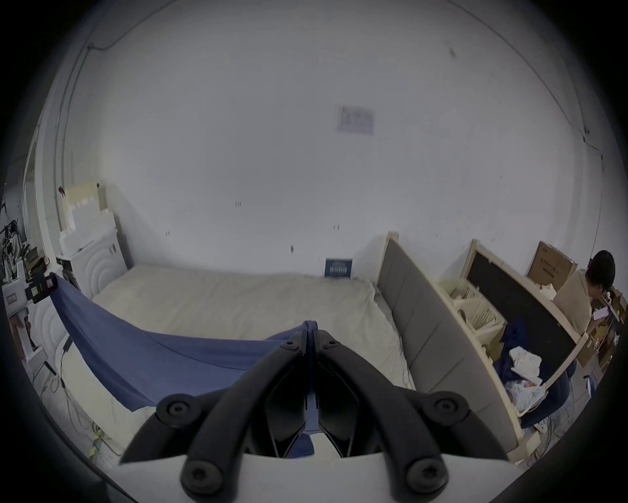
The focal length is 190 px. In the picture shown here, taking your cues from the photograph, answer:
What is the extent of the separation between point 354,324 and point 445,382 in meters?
0.50

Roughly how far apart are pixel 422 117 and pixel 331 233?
0.96 meters

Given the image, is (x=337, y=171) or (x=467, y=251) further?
(x=467, y=251)

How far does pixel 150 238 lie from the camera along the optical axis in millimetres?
1151

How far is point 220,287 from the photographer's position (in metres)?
1.05

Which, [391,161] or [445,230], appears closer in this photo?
[391,161]

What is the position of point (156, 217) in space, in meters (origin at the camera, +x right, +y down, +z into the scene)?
(-1.219, -0.263, 1.080)

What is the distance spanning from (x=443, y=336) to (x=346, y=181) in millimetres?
904

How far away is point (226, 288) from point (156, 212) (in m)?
0.85

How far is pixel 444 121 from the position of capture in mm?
808

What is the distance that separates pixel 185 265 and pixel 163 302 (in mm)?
474

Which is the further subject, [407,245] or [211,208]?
[407,245]

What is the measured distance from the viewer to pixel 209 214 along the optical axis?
1.09 metres

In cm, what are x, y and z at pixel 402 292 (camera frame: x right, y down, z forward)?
(41.4, 19.0, 79.9)

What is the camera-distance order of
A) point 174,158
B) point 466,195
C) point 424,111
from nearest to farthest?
1. point 424,111
2. point 174,158
3. point 466,195

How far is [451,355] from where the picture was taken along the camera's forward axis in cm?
39.6

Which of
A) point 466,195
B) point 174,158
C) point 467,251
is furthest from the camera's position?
point 467,251

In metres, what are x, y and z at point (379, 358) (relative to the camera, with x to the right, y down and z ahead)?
(0.264, 0.428, 0.645)

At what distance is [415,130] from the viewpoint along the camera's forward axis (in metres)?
0.86

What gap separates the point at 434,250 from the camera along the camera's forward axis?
3.918 feet

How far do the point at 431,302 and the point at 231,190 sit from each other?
1.17 metres

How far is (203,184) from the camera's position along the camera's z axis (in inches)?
39.49

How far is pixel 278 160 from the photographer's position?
3.161 feet
